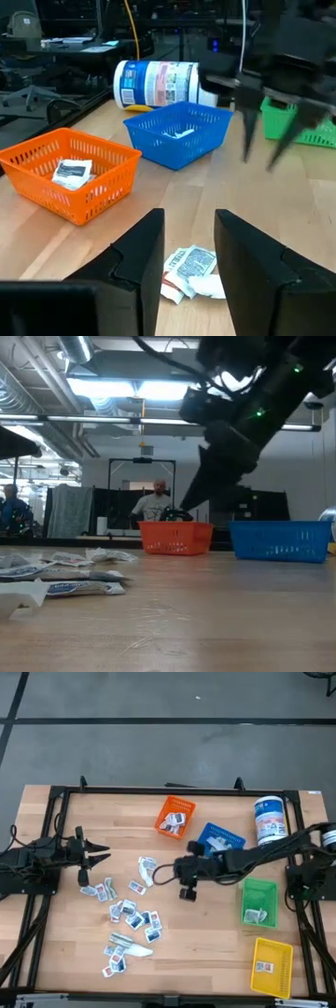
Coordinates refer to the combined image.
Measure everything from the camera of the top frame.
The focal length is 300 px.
Q1. Would the orange bin @ x=69, y=172 remain out ahead of the end effector after it moves 200 millimeters forward? Reply YES or NO.
A1. YES

Q2. Lateral offset, tool tip to the orange bin @ x=69, y=172? No need to be exact.
A2. left: 131 millimeters

